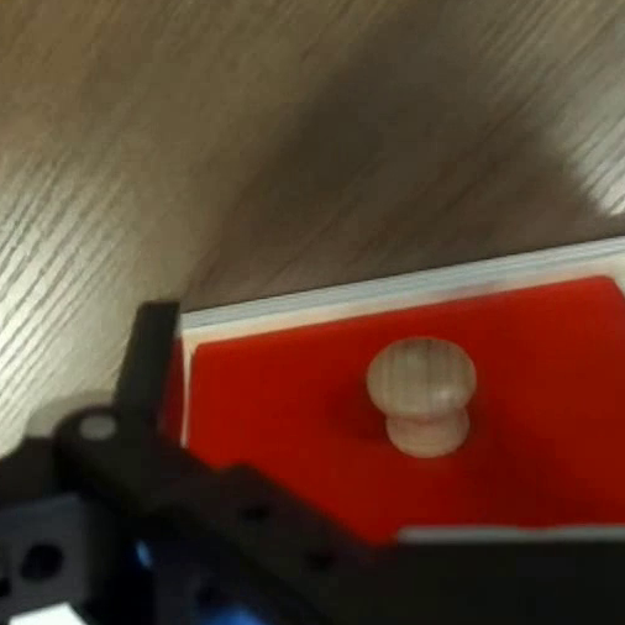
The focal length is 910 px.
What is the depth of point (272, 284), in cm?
25.8
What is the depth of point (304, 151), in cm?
23.4
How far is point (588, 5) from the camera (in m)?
0.213
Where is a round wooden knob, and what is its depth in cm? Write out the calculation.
Position in the image: (424, 387)
Edges: (421, 337), (421, 458)
Size in pixels = 458 - 337 = 121 px
Physical size ≈ 2.8 cm
Depth = focal length × physical size / size in pixels = 910 × 2.8 / 121 = 21.1 cm
